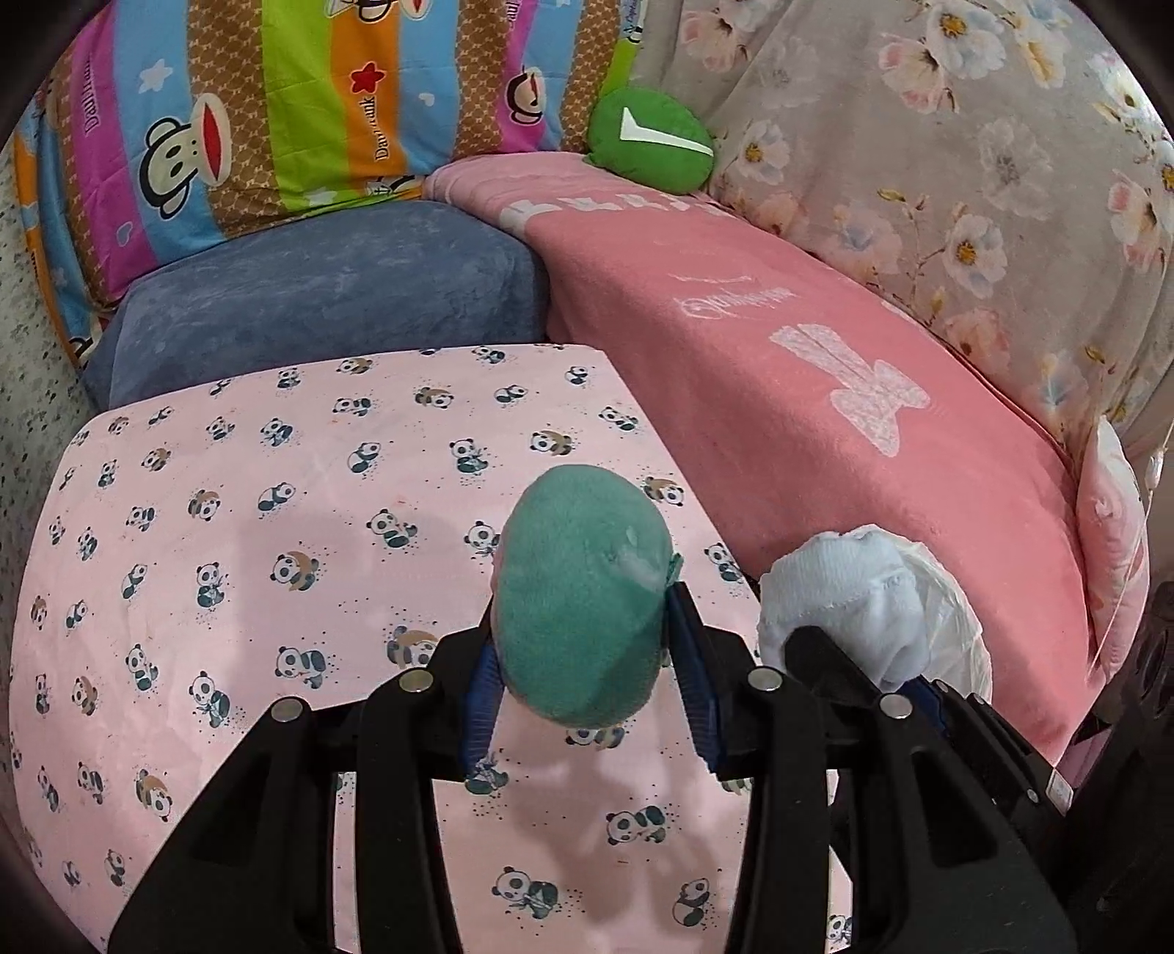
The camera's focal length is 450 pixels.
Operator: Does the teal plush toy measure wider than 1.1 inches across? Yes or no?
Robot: yes
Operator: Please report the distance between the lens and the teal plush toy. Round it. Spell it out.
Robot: four inches
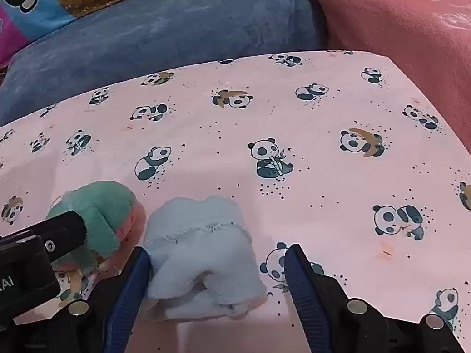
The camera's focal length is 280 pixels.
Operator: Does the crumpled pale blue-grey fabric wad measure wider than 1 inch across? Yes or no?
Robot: yes
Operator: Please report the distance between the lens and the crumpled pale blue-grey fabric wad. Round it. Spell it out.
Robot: four inches
